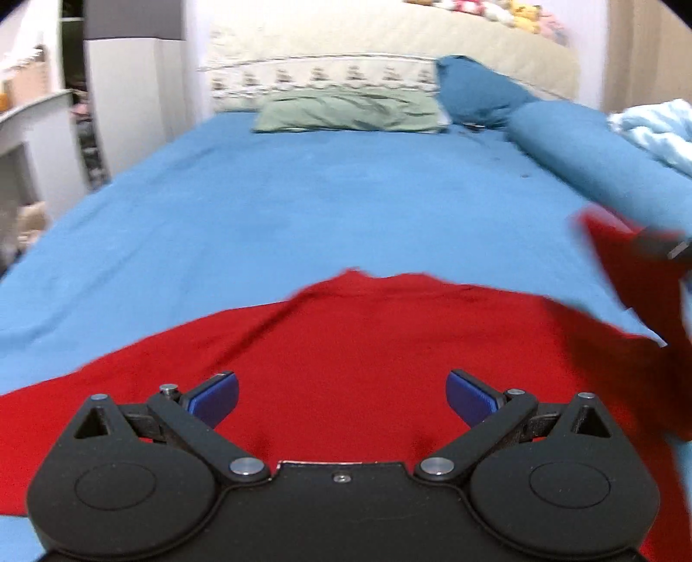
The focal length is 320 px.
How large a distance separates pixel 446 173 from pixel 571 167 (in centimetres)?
35.4

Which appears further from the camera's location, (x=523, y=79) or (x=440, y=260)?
(x=523, y=79)

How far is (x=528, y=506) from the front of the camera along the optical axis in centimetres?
4.3

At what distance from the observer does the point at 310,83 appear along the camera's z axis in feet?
3.900

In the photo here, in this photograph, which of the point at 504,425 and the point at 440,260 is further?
the point at 440,260

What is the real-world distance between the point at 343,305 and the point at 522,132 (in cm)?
93.4

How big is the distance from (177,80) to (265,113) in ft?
2.142

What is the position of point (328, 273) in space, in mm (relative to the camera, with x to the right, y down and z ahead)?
(-15, -28, 348)

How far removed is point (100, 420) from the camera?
0.238 ft

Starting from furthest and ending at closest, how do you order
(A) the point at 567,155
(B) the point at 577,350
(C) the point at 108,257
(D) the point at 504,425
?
1. (A) the point at 567,155
2. (C) the point at 108,257
3. (B) the point at 577,350
4. (D) the point at 504,425

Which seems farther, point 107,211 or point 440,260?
point 107,211

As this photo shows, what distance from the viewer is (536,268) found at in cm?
36.8

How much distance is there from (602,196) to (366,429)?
2.330ft

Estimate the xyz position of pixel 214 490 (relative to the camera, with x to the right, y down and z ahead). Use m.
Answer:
(-0.025, 0.037, 0.051)

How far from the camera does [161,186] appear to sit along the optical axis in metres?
0.574

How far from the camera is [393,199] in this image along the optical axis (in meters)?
0.513

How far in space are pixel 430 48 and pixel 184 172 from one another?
118.8 cm

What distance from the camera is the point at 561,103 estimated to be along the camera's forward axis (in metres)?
0.742

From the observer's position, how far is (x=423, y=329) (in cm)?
27.7

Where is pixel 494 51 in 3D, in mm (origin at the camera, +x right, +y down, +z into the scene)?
(702, -1135, 1005)

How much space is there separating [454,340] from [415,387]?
2.53 inches

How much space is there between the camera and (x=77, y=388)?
207mm

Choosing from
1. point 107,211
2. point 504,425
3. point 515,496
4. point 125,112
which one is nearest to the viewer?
point 515,496
